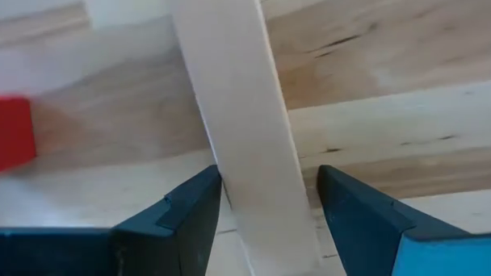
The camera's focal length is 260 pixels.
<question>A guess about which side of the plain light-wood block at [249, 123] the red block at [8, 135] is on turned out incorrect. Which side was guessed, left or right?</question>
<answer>right</answer>
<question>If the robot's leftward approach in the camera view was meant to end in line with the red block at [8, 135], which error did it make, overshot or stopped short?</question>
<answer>stopped short</answer>
